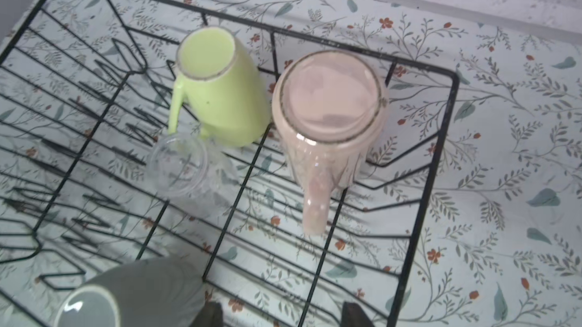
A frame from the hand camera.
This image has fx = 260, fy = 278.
Q: On a slide of this picture viewed from its reverse side, which way from the pink mug at (330, 93) is the yellow-green mug at (218, 78), left or right?
[A] right
[B] left
A: [A] right
Q: To approach the yellow-green mug at (218, 78) from the side facing the pink mug at (330, 93), do I come in from the left or right, in the camera view?
[A] right
[B] left
A: [A] right
